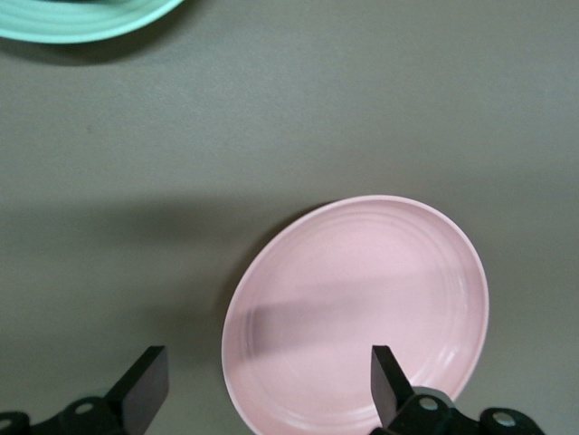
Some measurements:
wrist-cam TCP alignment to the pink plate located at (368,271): 66 mm right, 17 mm up
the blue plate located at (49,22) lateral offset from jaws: 113 mm left
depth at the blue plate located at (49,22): 177 mm
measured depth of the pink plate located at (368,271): 258 mm
